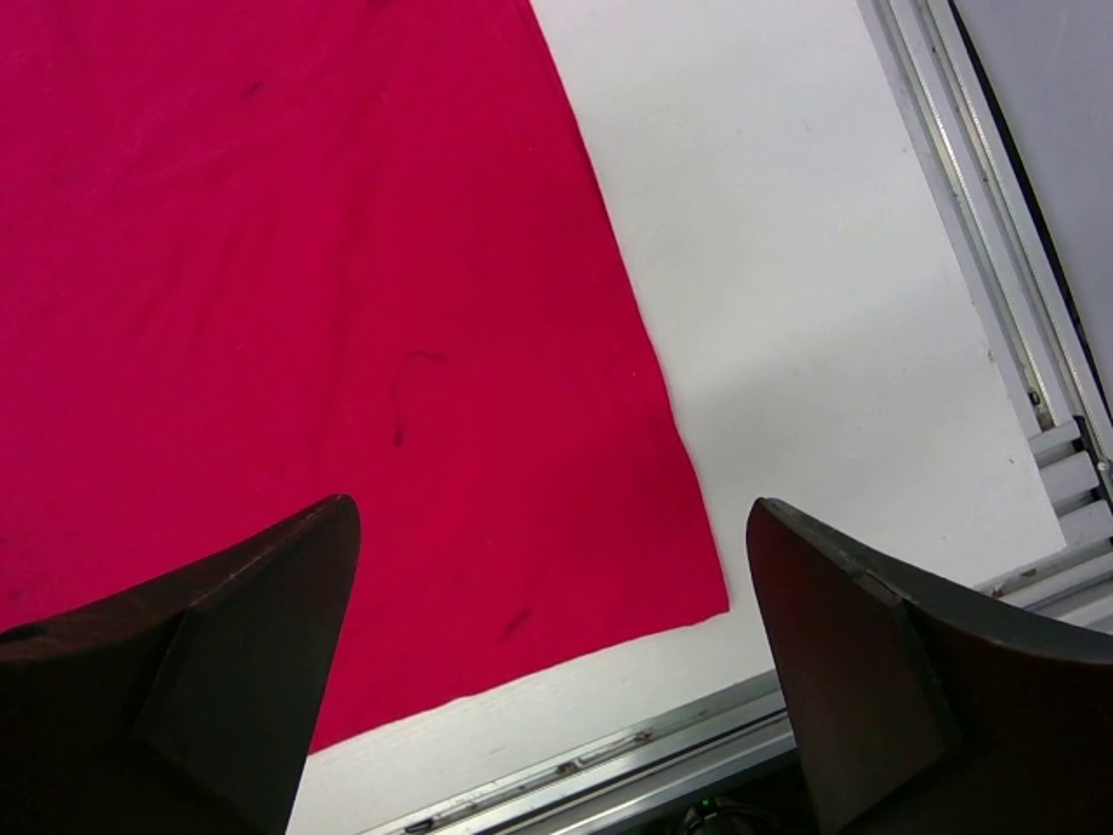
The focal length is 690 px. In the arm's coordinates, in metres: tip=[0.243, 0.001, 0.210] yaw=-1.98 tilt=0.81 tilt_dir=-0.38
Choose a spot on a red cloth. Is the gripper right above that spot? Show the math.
Red cloth: pixel (310, 261)
Where the gripper would land: (557, 428)
Error right in the image ≈ -0.128 m
Error up in the image ≈ 0.086 m
Image right, in the arm's axes = (cos(yaw), sin(yaw)) = (cos(-1.98), sin(-1.98)) = (-0.398, -0.917)
Image up, in the arm's axes = (-sin(yaw), cos(yaw)) = (0.917, -0.398)
Move = error right × image right + error up × image up = -0.128 × (-0.398, -0.917) + 0.086 × (0.917, -0.398) = (0.130, 0.083) m
Target = tip + move = (0.243, 0.001) + (0.130, 0.083) = (0.373, 0.084) m
Distance to move = √(0.130² + 0.083²) = 0.154 m
Lined up (within 0.02 m)? 0.154 ≥ 0.02, so no
